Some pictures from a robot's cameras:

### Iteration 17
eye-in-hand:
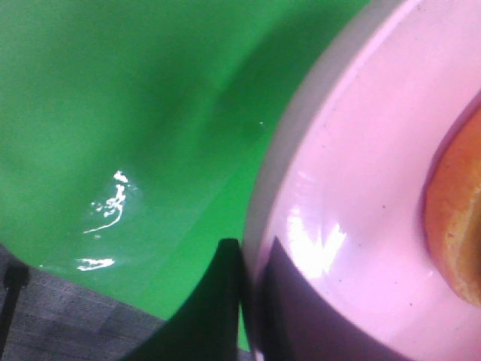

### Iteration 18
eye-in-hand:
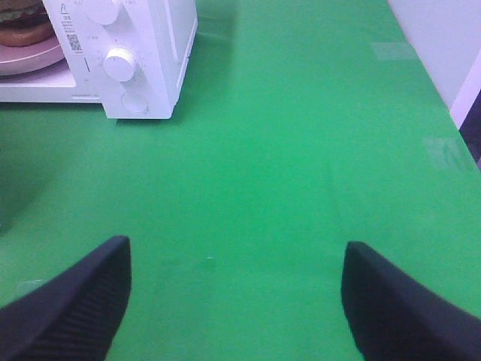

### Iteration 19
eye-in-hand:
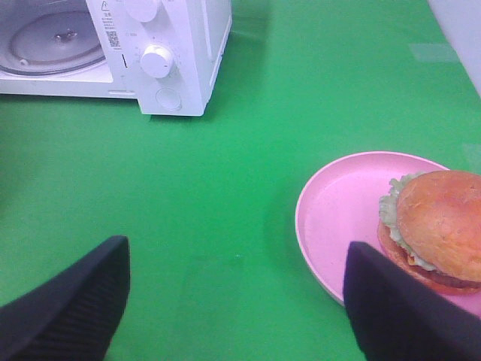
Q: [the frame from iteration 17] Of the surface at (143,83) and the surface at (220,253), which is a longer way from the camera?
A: The surface at (143,83)
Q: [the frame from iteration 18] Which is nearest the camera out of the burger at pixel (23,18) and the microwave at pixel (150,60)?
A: The microwave
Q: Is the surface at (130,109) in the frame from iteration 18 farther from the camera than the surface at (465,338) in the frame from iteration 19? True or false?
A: True
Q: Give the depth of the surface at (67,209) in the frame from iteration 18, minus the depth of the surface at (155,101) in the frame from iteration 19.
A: -69 mm
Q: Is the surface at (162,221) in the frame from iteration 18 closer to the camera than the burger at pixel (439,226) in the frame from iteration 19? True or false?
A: False
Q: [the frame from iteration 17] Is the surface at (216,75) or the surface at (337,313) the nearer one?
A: The surface at (337,313)
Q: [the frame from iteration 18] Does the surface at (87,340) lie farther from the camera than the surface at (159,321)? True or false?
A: False
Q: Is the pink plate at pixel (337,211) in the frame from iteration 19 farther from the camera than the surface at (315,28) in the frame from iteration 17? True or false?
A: True
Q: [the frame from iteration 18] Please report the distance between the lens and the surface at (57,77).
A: Around 552 mm
